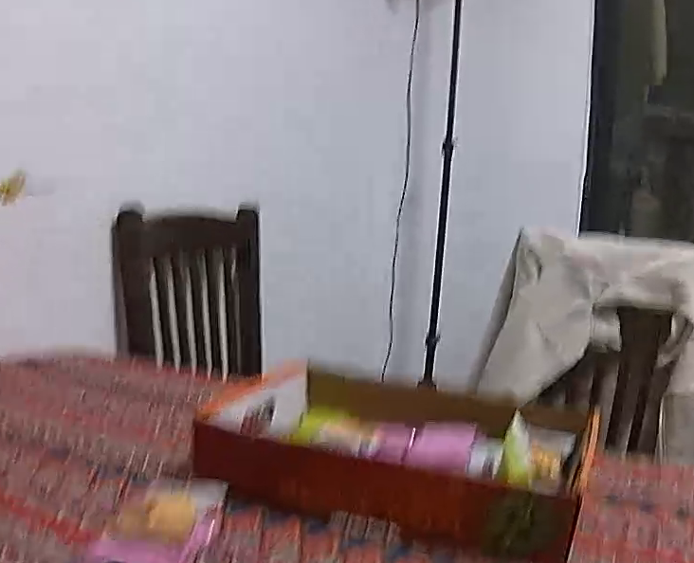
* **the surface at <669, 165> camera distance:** 198.9cm
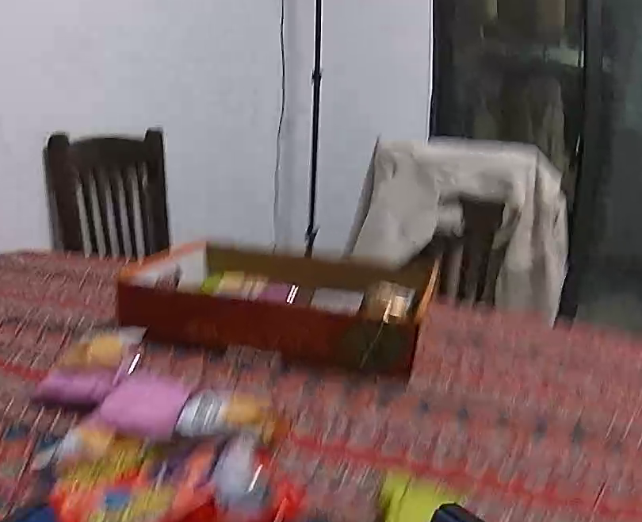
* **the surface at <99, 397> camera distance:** 45.2cm
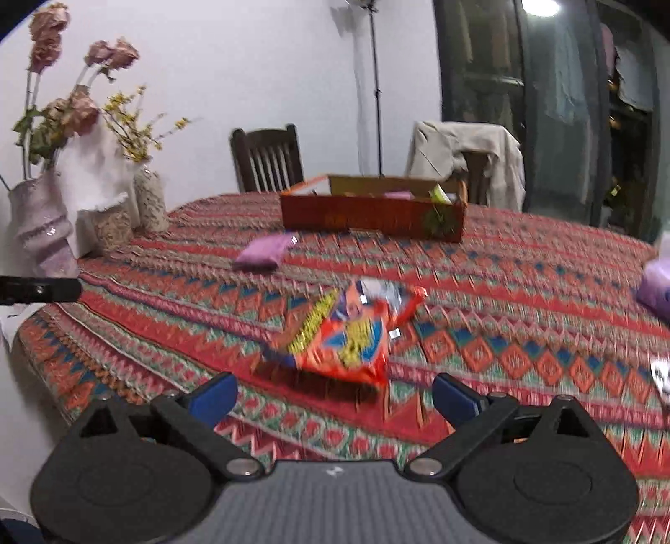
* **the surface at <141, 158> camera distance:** 58.0cm
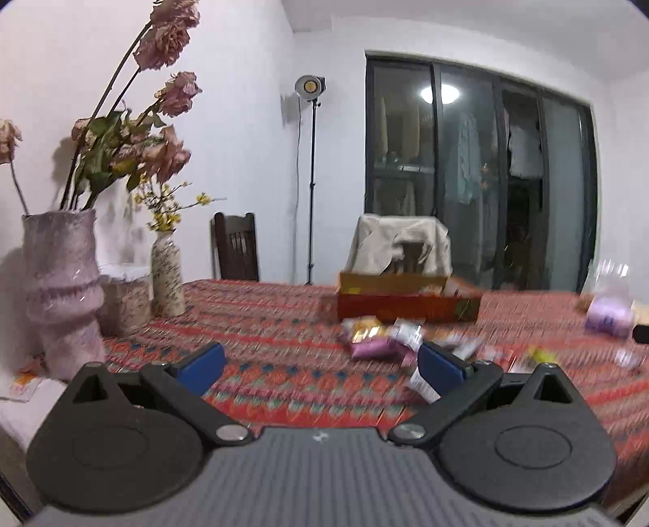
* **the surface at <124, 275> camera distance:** 46.1cm
